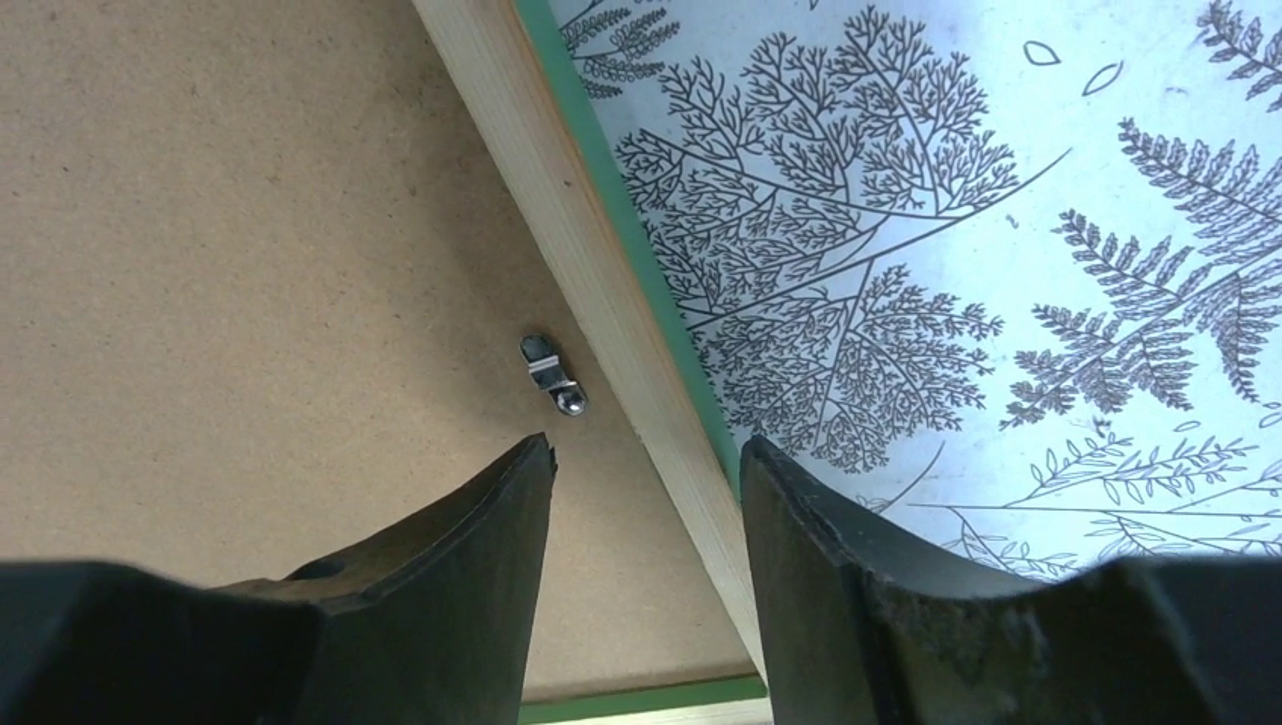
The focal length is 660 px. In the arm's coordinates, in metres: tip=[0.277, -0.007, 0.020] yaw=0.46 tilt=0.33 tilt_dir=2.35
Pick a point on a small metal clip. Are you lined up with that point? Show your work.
Small metal clip: pixel (549, 376)
Spot straight below the gripper: (646, 434)
Offset right in the image ≈ -0.024 m
Offset up in the image ≈ 0.011 m
Image right, in the arm's axes = (cos(yaw), sin(yaw)) = (cos(0.46), sin(0.46)) = (0.896, 0.444)
Image up, in the arm's axes = (-sin(yaw), cos(yaw)) = (-0.444, 0.896)
Move = offset right · image right + offset up · image up = -0.024 · (0.896, 0.444) + 0.011 · (-0.444, 0.896) = (-0.026, -0.001) m
Target = tip + move = (0.277, -0.007) + (-0.026, -0.001) = (0.251, -0.008) m
Distance to move = √((-0.026)² + (-0.001)²) = 0.026 m
Lined up (within 0.02 m)? 0.026 ≥ 0.02, so no
